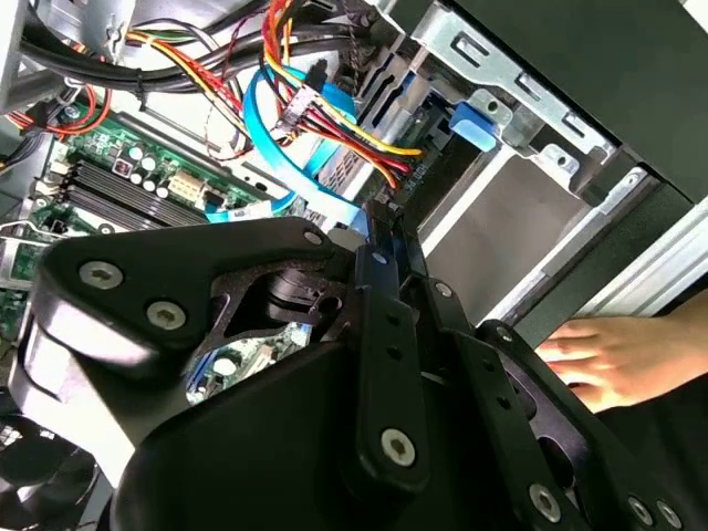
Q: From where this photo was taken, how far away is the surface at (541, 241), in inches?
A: Maybe 8.2 inches.
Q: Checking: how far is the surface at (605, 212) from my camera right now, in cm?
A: Depth: 16.4 centimeters.
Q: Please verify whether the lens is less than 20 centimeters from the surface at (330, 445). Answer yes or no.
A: yes
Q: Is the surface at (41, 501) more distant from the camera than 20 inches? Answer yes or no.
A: no
